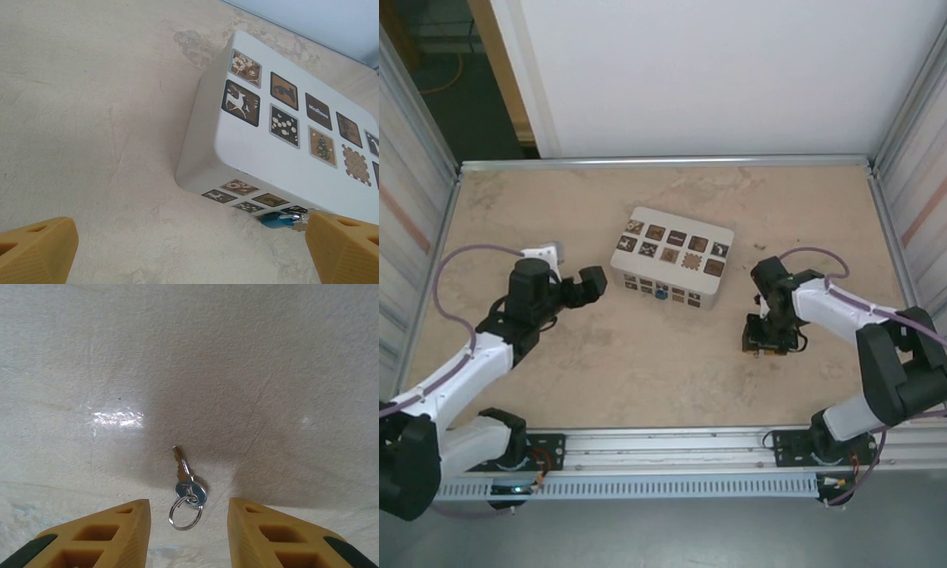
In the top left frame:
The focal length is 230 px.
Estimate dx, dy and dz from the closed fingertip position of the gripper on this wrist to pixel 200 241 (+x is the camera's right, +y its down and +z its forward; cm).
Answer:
(1.2, 6.5, 13.3)

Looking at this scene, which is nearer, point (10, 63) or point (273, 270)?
point (10, 63)

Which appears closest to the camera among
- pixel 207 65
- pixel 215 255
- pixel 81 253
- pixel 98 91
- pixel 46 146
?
pixel 81 253

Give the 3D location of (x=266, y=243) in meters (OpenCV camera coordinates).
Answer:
(0.089, 0.116, 0.259)

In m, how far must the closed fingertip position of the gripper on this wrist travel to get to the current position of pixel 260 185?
0.115

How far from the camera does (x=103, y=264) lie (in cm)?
18.3

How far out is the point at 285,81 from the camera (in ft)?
0.849

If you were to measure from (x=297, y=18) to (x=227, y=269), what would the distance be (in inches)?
25.46

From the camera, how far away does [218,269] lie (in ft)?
0.730

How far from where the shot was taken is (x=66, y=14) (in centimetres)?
27.3

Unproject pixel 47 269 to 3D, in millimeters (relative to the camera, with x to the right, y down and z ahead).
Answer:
(-47, 43, 77)

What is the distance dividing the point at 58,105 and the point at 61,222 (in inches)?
6.75

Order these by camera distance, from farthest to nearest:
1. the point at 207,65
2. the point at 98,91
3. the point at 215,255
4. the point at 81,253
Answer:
the point at 207,65 → the point at 98,91 → the point at 215,255 → the point at 81,253

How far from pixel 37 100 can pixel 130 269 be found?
0.175 m

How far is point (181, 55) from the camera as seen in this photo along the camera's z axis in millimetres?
332

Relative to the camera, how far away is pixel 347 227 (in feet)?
0.245

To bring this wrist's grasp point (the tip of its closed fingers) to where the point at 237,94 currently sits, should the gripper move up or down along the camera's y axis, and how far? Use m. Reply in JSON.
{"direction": "up", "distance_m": 0.076}

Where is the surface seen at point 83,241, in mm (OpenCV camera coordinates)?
(-83, 82, 184)

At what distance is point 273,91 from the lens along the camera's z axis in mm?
239

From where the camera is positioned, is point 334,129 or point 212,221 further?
point 334,129

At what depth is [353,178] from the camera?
23.7 cm

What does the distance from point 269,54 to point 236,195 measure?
169 mm

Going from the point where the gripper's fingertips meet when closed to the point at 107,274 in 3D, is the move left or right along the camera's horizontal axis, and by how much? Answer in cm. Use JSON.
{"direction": "left", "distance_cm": 6.5}

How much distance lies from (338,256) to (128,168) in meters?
0.186

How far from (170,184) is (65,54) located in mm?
182

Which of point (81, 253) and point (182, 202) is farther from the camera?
point (182, 202)

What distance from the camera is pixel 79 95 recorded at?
23.7 centimetres
